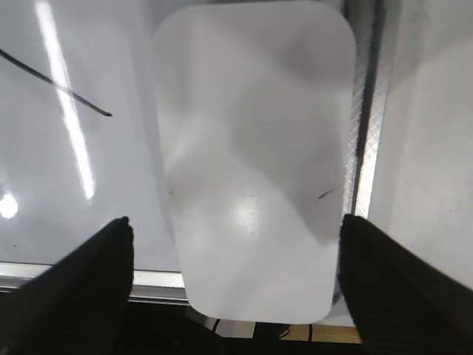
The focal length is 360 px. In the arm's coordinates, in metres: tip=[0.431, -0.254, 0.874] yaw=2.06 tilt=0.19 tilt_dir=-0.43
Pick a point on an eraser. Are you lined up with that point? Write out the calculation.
Eraser: at (255, 163)
Going straight down, the gripper lands at: (238, 217)
Gap right in the image ~ 0.005 m
Gap up in the image ~ 0.022 m
Image right, in the arm's axes = (cos(yaw), sin(yaw)) = (cos(2.06), sin(2.06)) = (-0.470, 0.883)
Image up, in the arm's axes = (-sin(yaw), cos(yaw)) = (-0.883, -0.470)
Move = gap right * image right + gap up * image up = 0.005 * (-0.470, 0.883) + 0.022 * (-0.883, -0.470) = (-0.022, -0.006) m
New position = tip + move = (0.431, -0.254) + (-0.022, -0.006) = (0.409, -0.260) m
Distance to move = sqrt((-0.022)**2 + (-0.006)**2) = 0.023 m
Lined up (within 0.02 m)? 0.023 >= 0.02, so no
